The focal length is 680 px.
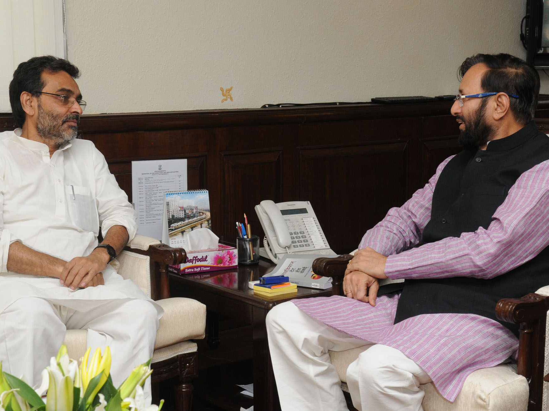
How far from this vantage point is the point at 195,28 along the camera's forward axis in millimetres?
3343

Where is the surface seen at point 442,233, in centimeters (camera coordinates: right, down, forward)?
(54, 9, 222)

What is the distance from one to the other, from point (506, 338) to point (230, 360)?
62.0 inches

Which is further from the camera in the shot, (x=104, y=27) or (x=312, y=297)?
(x=104, y=27)

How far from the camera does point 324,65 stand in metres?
3.87

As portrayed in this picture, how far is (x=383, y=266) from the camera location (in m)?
2.22

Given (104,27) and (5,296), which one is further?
(104,27)

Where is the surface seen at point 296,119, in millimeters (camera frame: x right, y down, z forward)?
(113, -448, 3548)

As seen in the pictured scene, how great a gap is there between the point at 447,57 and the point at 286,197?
1.71 metres

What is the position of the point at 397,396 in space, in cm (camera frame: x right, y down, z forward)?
(33, 52, 186)

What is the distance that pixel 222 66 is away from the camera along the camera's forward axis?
3.45 meters

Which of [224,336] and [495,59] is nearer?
[495,59]

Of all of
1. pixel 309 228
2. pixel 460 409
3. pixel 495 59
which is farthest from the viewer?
pixel 309 228

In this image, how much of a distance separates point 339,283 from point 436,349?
56 cm

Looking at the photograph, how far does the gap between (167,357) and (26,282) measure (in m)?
0.54

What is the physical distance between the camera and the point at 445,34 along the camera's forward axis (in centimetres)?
451

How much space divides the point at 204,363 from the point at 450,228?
4.85ft

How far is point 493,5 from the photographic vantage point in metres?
4.83

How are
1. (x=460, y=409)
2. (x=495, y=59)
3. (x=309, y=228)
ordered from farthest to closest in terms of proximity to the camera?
(x=309, y=228) > (x=495, y=59) > (x=460, y=409)

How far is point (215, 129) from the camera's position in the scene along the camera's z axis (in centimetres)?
331

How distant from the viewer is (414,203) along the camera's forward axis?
97.7 inches

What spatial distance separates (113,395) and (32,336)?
1044 millimetres

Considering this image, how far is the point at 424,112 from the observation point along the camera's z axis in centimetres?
406
